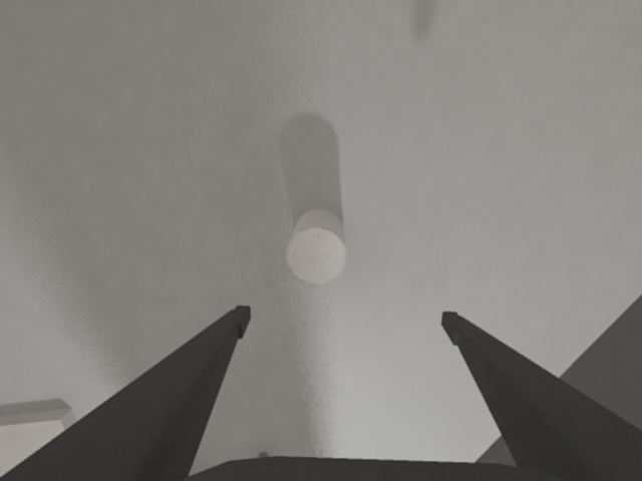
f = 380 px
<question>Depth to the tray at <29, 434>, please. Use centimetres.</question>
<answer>32.2 centimetres</answer>
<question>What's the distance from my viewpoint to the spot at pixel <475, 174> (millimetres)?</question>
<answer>261 millimetres</answer>
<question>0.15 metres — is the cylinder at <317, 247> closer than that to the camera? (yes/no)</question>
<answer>No</answer>
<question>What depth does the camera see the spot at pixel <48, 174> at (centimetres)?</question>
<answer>26.8 centimetres</answer>
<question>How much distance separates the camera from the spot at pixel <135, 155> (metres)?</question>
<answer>0.264 metres</answer>
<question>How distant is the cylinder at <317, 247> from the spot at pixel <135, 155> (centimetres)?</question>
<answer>14.7 centimetres</answer>
